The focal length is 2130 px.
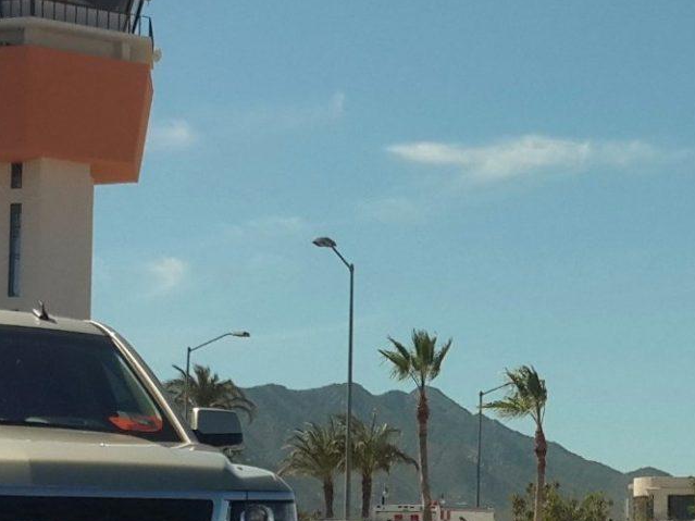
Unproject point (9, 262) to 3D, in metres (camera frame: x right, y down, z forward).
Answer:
(-11.86, 0.08, 74.97)

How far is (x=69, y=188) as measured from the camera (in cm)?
7393

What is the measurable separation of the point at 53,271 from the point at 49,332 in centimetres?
6561

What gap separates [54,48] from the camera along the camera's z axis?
2844 inches

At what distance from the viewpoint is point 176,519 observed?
7.15 meters

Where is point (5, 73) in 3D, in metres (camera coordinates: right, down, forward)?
(-11.44, -6.26, 71.68)

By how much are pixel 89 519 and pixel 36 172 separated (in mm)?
67164

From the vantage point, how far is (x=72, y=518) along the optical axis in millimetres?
6957

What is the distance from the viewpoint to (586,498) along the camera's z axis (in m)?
76.7

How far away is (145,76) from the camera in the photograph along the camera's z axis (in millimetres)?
74900

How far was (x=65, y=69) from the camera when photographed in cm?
7204

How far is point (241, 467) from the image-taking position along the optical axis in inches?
307

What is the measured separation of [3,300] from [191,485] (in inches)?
2711

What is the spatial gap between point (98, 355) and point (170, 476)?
2009 millimetres

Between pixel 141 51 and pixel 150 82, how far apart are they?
1.37 m

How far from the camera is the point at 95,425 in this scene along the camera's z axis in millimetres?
8531

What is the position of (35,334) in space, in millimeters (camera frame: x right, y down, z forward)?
(-1327, 315, 9085)
